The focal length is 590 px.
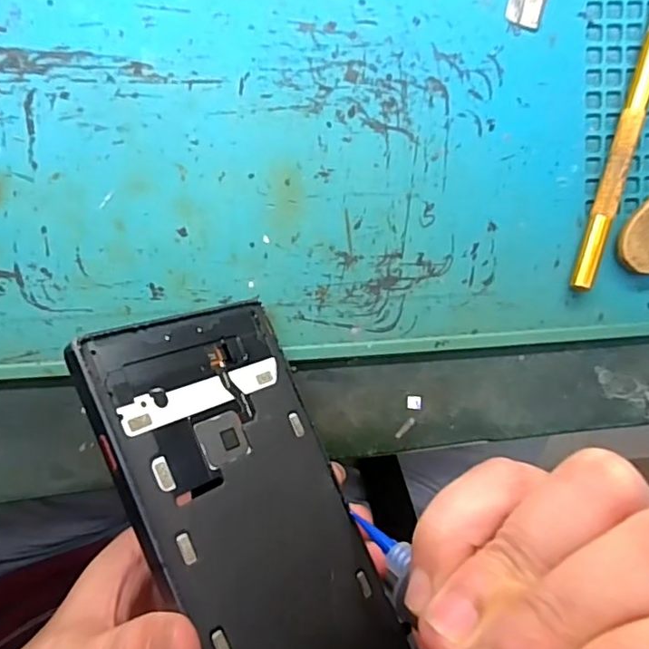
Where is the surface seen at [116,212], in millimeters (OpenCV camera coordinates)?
(-76, -39, 208)

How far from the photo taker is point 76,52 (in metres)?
0.206

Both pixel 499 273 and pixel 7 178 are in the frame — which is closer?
pixel 7 178

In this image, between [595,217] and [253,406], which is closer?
[253,406]

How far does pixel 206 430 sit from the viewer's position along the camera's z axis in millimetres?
176

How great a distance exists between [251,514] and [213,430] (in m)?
0.029

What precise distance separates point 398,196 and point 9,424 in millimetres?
168

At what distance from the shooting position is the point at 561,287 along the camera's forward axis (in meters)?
0.243

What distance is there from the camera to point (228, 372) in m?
0.193

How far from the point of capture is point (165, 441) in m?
0.165

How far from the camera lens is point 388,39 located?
0.228 m

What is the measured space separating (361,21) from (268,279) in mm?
98

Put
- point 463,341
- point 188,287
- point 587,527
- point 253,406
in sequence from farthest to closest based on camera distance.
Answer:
point 463,341 → point 188,287 → point 253,406 → point 587,527

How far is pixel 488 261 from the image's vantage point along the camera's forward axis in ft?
0.779

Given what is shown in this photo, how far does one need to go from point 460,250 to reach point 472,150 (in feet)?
0.123

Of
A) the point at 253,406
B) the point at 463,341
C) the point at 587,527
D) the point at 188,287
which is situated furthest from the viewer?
the point at 463,341

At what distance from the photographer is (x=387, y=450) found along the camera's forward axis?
0.763 ft

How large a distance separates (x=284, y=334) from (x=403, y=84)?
0.102 metres

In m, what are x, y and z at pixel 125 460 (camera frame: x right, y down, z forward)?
(-0.055, 0.038, 0.153)

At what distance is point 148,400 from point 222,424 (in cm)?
2.7

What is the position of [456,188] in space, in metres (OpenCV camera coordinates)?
(0.048, -0.050, 0.234)

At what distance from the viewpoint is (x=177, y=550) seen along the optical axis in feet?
0.503

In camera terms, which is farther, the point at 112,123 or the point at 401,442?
the point at 401,442
